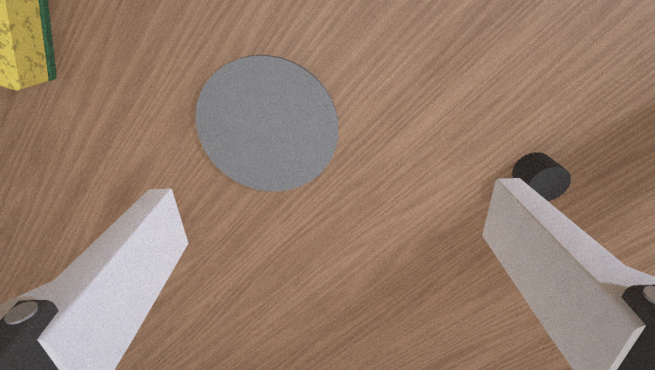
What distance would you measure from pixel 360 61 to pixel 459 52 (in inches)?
2.31

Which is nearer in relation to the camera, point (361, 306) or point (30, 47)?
point (30, 47)

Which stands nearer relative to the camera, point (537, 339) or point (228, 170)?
point (228, 170)

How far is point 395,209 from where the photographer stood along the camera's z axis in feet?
0.828

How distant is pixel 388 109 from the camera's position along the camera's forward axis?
213 millimetres

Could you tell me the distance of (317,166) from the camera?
230 millimetres

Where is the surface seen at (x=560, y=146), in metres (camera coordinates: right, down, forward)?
(0.159, -0.026, 0.224)

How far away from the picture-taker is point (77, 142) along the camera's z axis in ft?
0.751

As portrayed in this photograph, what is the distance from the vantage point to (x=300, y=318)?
0.319 m

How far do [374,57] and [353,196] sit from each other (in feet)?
0.325

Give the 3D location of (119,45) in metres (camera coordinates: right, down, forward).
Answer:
(-0.125, -0.084, 0.196)

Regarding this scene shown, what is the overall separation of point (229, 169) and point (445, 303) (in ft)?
0.745

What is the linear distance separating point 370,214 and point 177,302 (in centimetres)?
20.4

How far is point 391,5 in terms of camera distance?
183 mm

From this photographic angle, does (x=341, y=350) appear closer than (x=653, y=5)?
No

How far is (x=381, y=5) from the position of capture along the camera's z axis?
0.183m

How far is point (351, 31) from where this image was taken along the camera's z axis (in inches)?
7.50
